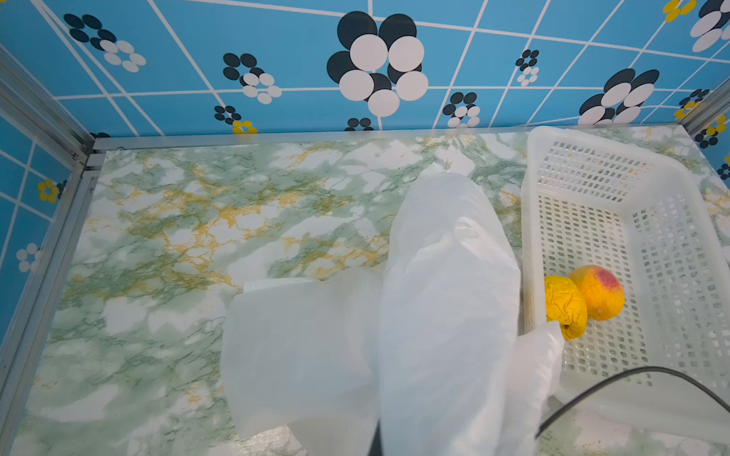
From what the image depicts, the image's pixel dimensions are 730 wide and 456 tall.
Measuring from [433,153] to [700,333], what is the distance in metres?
0.438

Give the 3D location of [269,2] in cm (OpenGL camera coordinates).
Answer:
(-11.5, 25.7, -37.8)

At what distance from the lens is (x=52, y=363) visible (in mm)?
389

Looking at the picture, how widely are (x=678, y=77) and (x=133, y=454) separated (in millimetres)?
983

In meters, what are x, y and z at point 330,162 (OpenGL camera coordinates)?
(-0.052, 0.102, -0.508)

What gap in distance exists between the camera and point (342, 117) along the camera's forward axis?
537mm

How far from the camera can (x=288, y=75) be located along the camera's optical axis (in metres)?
0.464

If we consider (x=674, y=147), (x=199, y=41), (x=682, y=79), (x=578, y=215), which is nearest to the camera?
(x=199, y=41)

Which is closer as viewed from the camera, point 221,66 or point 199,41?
point 199,41

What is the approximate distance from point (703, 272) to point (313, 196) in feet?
1.808

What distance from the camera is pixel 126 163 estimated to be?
495 mm

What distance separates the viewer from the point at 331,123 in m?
0.546

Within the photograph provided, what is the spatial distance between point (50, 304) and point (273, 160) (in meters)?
0.301

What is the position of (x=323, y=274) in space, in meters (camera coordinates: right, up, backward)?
(-0.053, -0.057, -0.433)

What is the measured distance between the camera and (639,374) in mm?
376

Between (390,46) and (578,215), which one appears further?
(578,215)

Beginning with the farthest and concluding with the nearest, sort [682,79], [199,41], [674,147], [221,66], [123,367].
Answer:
[674,147]
[682,79]
[221,66]
[199,41]
[123,367]

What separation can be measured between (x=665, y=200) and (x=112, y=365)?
0.766 meters

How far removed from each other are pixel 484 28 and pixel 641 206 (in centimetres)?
38.2

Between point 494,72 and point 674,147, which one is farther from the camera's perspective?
point 674,147

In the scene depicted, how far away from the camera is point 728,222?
0.479 meters

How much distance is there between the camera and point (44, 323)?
0.410 m

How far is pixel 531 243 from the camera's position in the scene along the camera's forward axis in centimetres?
34.6
